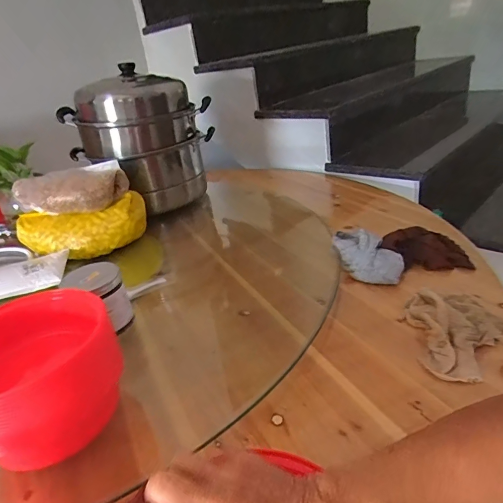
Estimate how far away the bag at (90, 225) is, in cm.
82.6
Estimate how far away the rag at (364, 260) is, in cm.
68.6
